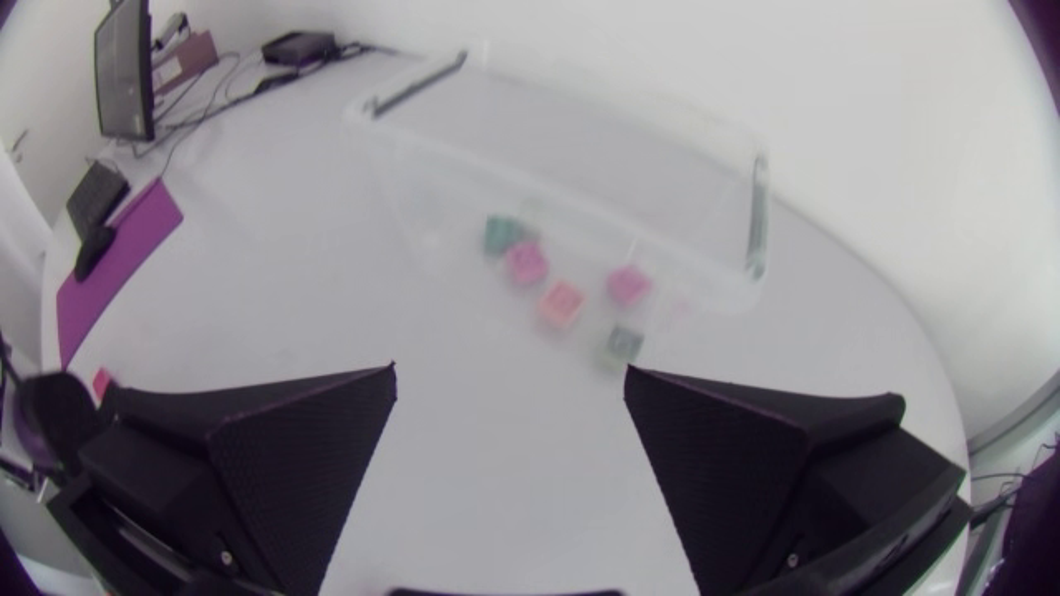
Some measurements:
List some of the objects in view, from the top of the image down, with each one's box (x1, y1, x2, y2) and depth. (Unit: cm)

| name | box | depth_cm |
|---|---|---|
| clear plastic container | [344, 53, 768, 353] | 35.5 |
| green cube | [484, 215, 523, 257] | 23.9 |
| pink cube | [505, 242, 548, 285] | 25.3 |
| pink cube | [606, 265, 651, 308] | 21.0 |
| pink cube | [538, 280, 585, 329] | 27.4 |
| green cube | [600, 324, 644, 369] | 28.7 |

